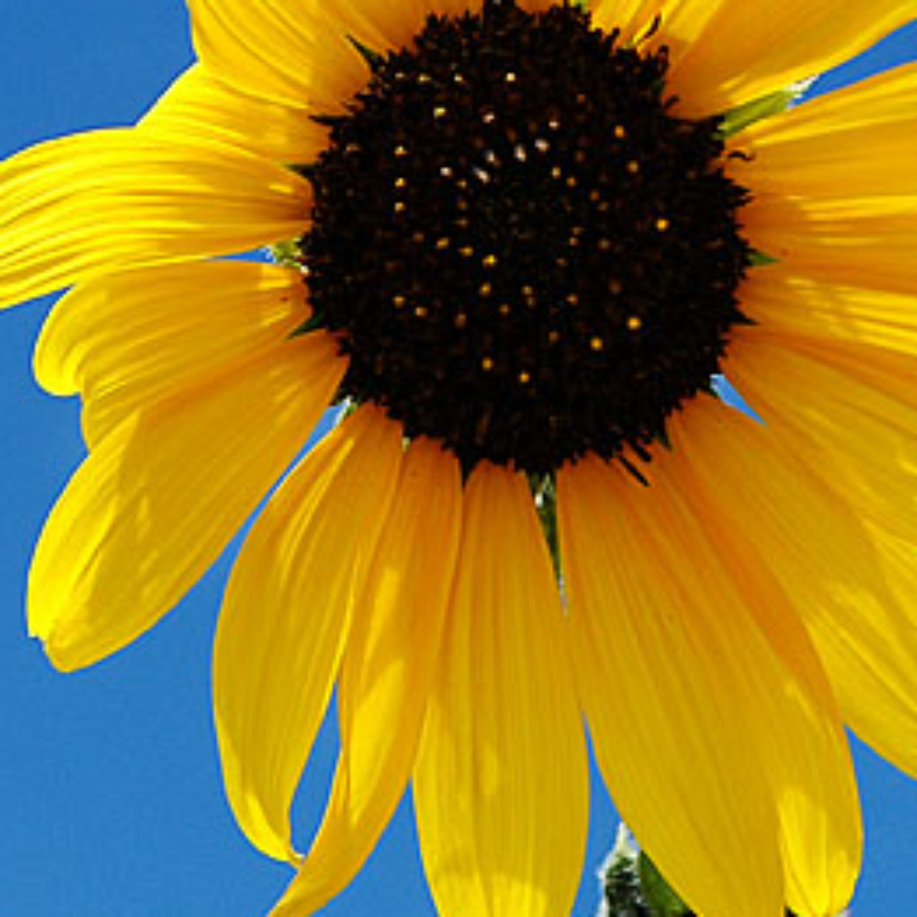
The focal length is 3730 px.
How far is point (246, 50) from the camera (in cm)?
26.2
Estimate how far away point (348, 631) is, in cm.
27.1
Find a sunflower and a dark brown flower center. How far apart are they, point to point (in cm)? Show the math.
Sunflower: at (610, 295), depth ~ 26.2 cm
Dark brown flower center: at (523, 239), depth ~ 25.9 cm
Gap in the image plane ~ 0.7 cm
Depth gap = 26.2 - 25.9 = 0.3 cm
Straight-line distance = sqrt(gap in the image plane**2 + depth gap**2) = sqrt(0.7**2 + 0.3**2) = 0.8 cm
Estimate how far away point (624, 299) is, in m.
0.263
